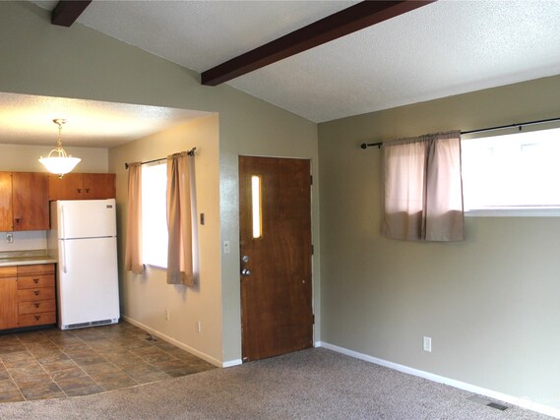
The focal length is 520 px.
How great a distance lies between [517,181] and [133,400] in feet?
11.1

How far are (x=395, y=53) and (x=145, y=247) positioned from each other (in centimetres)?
390

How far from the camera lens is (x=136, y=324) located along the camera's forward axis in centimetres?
650

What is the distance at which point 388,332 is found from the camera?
15.5ft

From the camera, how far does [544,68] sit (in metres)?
3.50

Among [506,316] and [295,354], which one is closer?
[506,316]

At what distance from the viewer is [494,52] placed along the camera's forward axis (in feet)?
11.3

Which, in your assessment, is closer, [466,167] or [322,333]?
[466,167]

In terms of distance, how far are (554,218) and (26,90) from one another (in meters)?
3.85

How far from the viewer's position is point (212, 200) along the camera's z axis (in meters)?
4.89

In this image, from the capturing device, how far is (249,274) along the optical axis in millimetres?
4986

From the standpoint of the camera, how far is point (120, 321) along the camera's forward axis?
6.84 metres

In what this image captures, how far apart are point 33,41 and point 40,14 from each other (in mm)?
211

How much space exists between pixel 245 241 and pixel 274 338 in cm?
103

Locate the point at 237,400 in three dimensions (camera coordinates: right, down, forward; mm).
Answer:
(-326, 1468, 3966)

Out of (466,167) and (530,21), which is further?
(466,167)

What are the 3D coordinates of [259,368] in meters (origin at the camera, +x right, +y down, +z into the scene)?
(-0.19, 1.46, 4.77)

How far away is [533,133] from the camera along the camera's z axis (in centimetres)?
368

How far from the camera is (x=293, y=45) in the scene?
144 inches

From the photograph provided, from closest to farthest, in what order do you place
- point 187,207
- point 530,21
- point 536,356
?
point 530,21 → point 536,356 → point 187,207

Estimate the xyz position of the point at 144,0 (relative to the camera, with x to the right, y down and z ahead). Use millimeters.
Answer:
(-917, -1415, 3477)

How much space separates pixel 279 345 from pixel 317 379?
812 mm

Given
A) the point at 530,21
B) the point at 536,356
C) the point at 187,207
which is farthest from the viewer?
the point at 187,207
